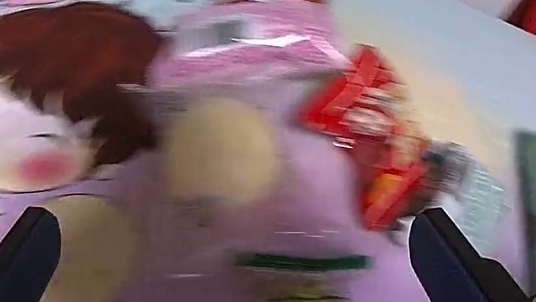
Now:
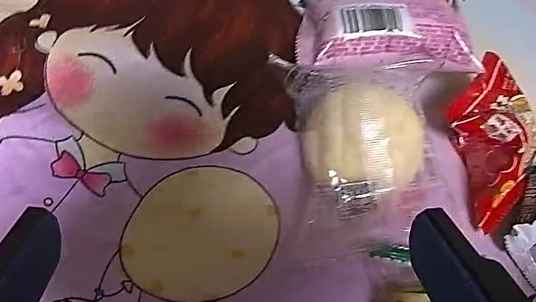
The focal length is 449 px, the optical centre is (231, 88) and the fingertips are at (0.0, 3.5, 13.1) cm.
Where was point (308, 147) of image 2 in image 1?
[170, 166]
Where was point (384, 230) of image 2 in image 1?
[249, 239]
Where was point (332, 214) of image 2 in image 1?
[195, 228]
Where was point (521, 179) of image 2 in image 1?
[413, 171]
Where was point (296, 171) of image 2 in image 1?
[158, 190]
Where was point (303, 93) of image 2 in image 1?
[163, 114]
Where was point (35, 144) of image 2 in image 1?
out of view
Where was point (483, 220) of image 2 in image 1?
[374, 218]
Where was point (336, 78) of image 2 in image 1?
[194, 96]
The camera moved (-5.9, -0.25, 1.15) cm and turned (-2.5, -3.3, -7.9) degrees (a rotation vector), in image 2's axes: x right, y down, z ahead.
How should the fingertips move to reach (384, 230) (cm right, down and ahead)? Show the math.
In image 1: (249, 239)
Lens distortion: too large to triangulate
Estimated depth ≈ 19.0 cm
Right of the camera ≈ 7.0 cm
Down from the camera ≈ 6.5 cm
From the fingertips = (right, down, depth) - fingertips = (7.0, 6.5, 19.0) - (0.0, 3.5, 13.1) = (7.0, 3.0, 5.9) cm
Between the fingers? no
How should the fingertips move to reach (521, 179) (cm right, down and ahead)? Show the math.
In image 1: (413, 171)
Lens distortion: too large to triangulate
Estimated depth ≈ 20.0 cm
Right of the camera ≈ 15.5 cm
Down from the camera ≈ 4.9 cm
From the fingertips = (right, down, depth) - fingertips = (15.5, 4.9, 20.0) - (0.0, 3.5, 13.1) = (15.5, 1.4, 6.9) cm
Between the fingers? no
